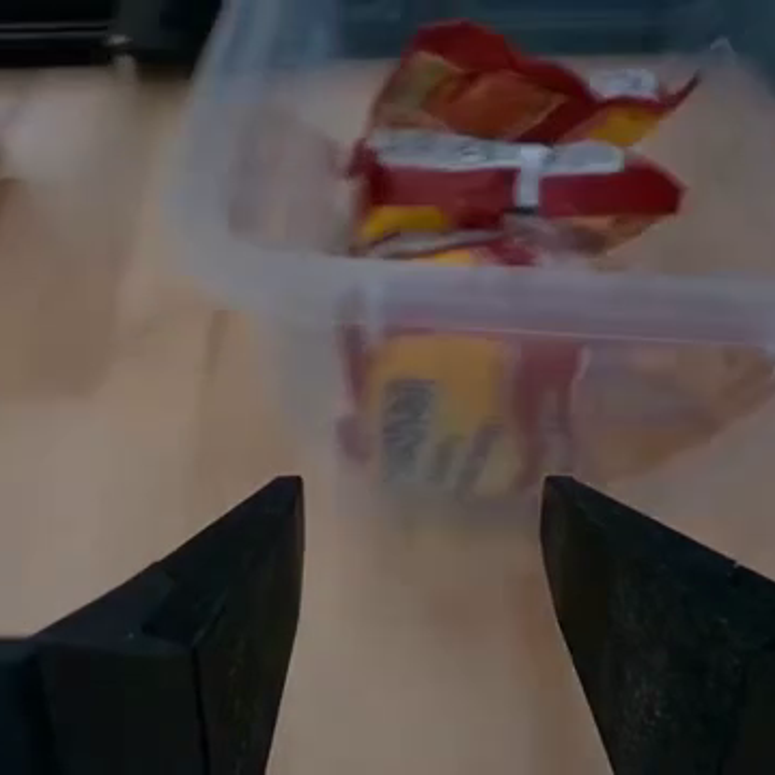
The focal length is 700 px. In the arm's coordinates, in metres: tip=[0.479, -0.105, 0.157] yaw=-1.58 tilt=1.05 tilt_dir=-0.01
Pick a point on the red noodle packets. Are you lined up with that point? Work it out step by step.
Red noodle packets: at (506, 160)
Spot straight below the gripper: (406, 755)
Offset right in the picture ≈ 0.036 m
Offset up in the picture ≈ 0.155 m
Picture right, in the arm's axes = (cos(yaw), sin(yaw)) = (cos(-1.58), sin(-1.58)) = (-0.009, -1.000)
Picture up, in the arm's axes = (-sin(yaw), cos(yaw)) = (1.000, -0.009)
Move = offset right · picture right + offset up · picture up = 0.036 · (-0.009, -1.000) + 0.155 · (1.000, -0.009) = (0.155, -0.037) m
New position = tip + move = (0.479, -0.105) + (0.155, -0.037) = (0.634, -0.142) m
Distance to move = √(0.155² + (-0.037)²) = 0.159 m
Lined up (within 0.02 m)? 0.159 ≥ 0.02, so no
